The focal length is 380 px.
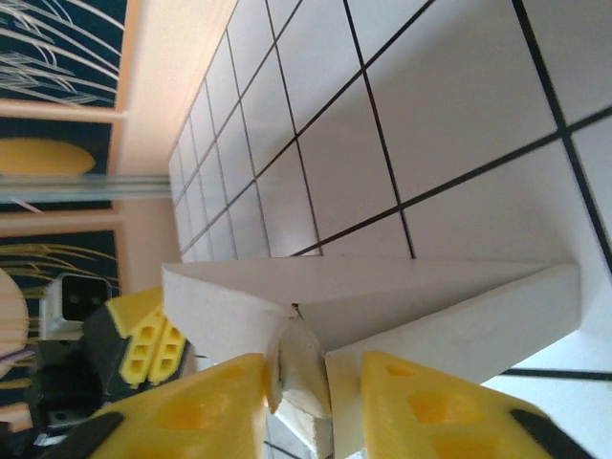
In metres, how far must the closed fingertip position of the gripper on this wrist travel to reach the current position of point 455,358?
0.053

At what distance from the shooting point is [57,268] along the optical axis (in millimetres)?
739

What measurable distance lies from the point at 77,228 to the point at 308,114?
65.9 cm

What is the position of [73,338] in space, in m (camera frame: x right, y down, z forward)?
(-0.184, 0.083, 0.296)

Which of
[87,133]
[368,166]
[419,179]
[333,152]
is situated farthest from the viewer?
[87,133]

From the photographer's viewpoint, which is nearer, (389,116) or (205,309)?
(205,309)

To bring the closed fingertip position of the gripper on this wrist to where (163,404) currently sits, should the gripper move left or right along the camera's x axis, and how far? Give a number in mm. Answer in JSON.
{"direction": "left", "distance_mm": 28}

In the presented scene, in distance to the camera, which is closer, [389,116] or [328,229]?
[389,116]

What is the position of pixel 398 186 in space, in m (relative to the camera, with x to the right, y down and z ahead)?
(0.059, -0.030, 0.240)

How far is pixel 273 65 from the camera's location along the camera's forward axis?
0.365 meters

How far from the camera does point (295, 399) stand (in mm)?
94

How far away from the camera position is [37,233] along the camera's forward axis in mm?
737

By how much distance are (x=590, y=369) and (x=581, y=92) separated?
0.114 metres

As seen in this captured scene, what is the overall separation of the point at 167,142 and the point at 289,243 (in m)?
0.457

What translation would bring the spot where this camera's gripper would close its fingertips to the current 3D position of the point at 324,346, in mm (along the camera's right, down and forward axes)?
(3, -4, 9)

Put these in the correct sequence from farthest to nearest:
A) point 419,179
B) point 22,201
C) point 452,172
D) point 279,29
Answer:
point 22,201
point 279,29
point 419,179
point 452,172

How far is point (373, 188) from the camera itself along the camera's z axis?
0.260 meters

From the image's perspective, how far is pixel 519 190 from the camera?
0.572 ft

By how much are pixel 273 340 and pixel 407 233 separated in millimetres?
153

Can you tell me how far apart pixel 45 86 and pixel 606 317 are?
63.1 centimetres

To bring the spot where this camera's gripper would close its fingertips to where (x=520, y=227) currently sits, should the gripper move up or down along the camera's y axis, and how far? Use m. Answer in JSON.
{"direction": "up", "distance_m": 0.037}

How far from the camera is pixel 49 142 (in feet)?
2.088

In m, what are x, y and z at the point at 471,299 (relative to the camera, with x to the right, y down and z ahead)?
(0.057, 0.023, 0.129)

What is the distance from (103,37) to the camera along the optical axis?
439 millimetres

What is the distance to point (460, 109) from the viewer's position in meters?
0.198

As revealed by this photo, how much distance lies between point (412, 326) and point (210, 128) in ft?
1.621

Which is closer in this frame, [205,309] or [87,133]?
[205,309]
